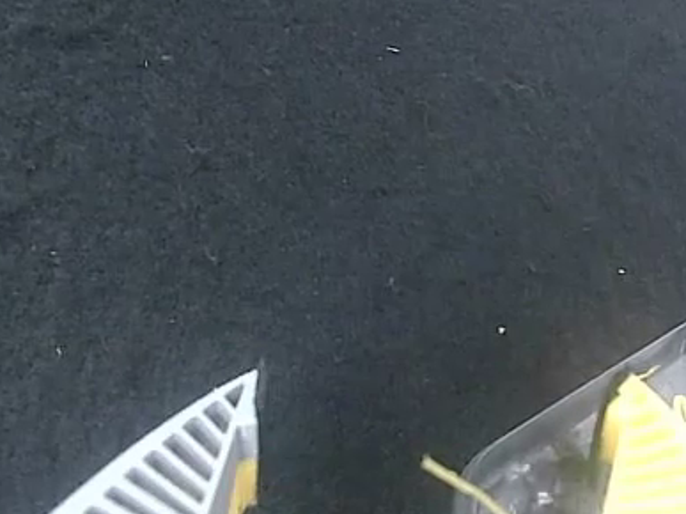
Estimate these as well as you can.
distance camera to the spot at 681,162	25.9 centimetres.
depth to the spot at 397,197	22.5 centimetres.
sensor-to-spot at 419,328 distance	21.0 centimetres.
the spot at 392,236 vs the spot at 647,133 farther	The spot at 647,133.
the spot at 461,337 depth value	21.2 centimetres.
